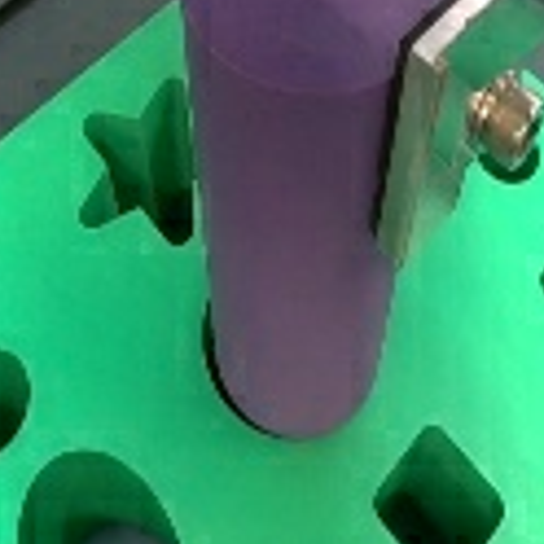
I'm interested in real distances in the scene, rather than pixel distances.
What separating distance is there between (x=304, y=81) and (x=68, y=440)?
0.394 feet

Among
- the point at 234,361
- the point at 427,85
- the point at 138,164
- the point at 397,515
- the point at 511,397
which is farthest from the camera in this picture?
the point at 138,164

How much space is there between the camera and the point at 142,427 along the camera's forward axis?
19.5cm

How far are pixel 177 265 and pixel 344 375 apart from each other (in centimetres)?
7.2

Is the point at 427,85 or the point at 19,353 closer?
the point at 427,85

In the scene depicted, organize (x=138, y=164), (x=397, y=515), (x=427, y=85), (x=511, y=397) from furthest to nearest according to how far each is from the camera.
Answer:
(x=138, y=164)
(x=397, y=515)
(x=511, y=397)
(x=427, y=85)

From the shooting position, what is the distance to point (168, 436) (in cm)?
19.4

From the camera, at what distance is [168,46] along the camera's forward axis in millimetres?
257

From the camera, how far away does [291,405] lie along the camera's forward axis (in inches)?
6.81

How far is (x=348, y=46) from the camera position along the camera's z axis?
0.369 ft

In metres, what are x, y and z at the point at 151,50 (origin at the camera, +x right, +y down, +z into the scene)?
(-0.045, -0.062, 0.256)

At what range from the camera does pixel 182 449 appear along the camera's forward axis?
0.630 ft

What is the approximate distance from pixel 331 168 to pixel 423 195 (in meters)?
0.016

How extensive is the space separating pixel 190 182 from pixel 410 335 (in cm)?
11.5

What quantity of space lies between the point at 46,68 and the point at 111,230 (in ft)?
0.420

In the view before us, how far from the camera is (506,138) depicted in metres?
0.106

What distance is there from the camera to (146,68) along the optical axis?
0.253 m

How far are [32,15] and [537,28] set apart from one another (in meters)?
0.289

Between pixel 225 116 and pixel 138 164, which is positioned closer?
pixel 225 116

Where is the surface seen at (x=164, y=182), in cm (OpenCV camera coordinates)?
(-4.3, -2.7, 27.2)

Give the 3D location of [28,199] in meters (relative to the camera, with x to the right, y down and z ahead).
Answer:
(-0.081, -0.018, 0.229)

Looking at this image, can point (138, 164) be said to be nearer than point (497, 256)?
No

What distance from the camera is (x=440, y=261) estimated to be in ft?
0.713
